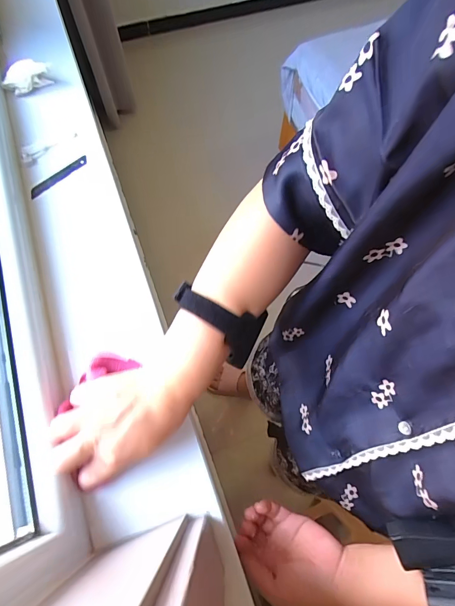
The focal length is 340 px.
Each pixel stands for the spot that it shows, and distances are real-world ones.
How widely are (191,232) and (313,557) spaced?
1765 mm

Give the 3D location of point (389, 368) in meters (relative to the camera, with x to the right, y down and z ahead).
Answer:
(0.127, 0.052, 0.269)

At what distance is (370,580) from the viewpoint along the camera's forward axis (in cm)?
31.7

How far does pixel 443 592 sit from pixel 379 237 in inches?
11.67

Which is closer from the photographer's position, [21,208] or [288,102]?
[21,208]

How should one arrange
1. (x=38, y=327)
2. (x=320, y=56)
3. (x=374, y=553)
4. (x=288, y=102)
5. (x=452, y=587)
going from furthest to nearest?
(x=288, y=102) → (x=320, y=56) → (x=38, y=327) → (x=374, y=553) → (x=452, y=587)

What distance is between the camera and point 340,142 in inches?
9.30

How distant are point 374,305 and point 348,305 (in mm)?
44

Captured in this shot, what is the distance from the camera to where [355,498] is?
0.366 meters

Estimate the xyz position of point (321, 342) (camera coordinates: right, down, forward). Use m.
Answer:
(0.100, 0.042, 0.365)

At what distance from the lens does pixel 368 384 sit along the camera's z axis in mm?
292

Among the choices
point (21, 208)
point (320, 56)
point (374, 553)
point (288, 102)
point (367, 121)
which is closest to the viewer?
point (367, 121)

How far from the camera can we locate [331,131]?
24.1 centimetres

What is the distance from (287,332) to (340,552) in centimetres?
22.6

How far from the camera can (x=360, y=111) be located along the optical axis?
0.724ft

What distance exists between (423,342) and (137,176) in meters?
1.703

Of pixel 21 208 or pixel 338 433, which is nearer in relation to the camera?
pixel 338 433

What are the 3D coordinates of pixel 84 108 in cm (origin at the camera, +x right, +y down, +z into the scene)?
(-23.3, -31.9, 56.1)

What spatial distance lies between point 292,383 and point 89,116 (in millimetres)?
512

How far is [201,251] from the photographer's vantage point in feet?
6.572

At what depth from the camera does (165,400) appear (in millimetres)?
305

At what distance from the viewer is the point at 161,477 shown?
1.178 feet

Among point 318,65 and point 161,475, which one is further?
point 318,65
